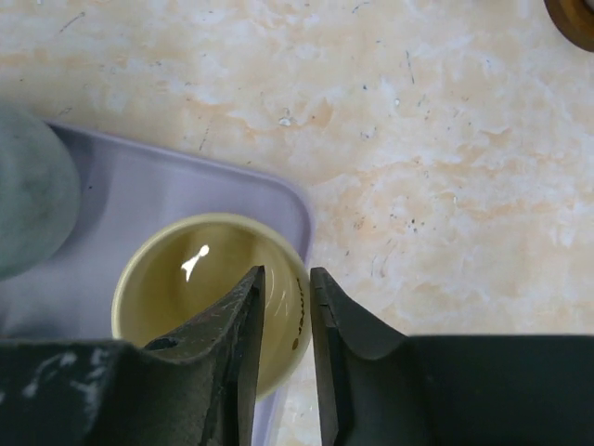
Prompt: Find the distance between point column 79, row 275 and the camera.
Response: 22.4 centimetres

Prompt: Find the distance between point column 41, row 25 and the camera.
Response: 22.1 centimetres

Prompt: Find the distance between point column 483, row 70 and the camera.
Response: 27.5 centimetres

